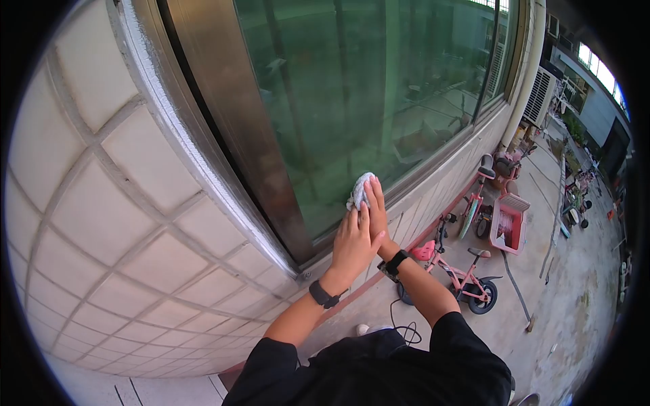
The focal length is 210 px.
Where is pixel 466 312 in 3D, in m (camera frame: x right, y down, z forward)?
(1.111, 0.828, 1.157)

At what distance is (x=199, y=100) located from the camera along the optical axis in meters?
0.149

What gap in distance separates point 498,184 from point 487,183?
221 millimetres

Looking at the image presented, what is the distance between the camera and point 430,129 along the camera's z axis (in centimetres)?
183.2

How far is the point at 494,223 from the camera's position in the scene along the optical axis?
4.330 ft

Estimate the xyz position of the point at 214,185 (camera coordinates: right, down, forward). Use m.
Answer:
(-0.121, -0.022, 0.214)

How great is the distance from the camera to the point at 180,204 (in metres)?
0.167

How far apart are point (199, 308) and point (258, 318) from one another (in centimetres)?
26.1

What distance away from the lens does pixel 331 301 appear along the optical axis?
0.367 meters

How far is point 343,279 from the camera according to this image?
0.374 metres

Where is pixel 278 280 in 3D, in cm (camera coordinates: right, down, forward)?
(-9.1, 16.0, 41.5)

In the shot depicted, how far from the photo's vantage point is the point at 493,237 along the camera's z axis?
1.282 meters

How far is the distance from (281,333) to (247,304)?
11.1 cm

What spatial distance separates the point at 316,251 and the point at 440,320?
1.161 ft

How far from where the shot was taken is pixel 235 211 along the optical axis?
260mm

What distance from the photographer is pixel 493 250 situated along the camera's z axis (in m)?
1.520

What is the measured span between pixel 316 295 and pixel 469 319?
158.4 cm
